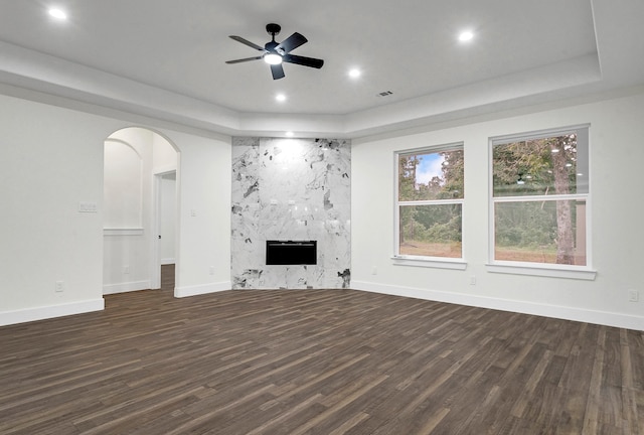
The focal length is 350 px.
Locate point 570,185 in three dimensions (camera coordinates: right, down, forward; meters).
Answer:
(3.25, -0.42, 4.62)

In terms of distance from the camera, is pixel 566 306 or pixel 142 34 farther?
pixel 566 306

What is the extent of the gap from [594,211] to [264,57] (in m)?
4.32

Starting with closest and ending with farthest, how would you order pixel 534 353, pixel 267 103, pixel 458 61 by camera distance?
pixel 534 353
pixel 458 61
pixel 267 103

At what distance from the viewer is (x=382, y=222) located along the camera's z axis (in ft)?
20.6

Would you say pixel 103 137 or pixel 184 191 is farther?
pixel 184 191

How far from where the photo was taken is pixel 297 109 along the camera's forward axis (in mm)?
6000

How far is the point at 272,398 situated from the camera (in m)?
2.38

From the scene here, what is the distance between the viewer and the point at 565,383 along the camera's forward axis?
104 inches

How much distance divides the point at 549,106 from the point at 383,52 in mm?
2444

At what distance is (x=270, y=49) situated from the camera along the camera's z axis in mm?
3477

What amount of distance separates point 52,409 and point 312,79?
4.27m

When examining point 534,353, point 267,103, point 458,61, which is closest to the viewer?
point 534,353

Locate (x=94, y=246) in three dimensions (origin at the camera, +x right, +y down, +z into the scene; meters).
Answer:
(-3.13, 0.39, 4.84)

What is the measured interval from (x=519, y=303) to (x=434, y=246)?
1.48 m

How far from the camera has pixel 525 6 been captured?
3102 millimetres

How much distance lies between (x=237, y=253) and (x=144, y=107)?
2820mm

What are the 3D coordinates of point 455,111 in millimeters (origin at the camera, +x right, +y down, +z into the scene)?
(1926, -1533, 5090)

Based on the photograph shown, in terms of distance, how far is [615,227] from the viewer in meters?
4.21

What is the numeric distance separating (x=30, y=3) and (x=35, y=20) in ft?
1.03

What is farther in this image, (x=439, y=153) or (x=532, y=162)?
(x=439, y=153)

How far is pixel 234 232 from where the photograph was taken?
6449 mm

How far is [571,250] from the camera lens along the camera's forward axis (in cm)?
459
